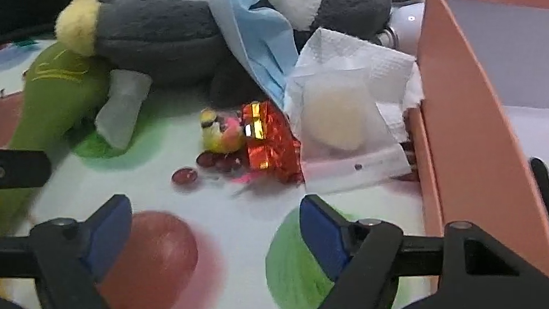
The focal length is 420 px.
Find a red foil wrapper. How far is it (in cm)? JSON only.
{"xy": [272, 150], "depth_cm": 28.4}
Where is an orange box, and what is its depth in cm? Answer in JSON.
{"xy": [524, 74], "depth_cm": 30.6}
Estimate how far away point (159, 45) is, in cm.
32.6
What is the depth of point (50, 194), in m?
0.30
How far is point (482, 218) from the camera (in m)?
0.16
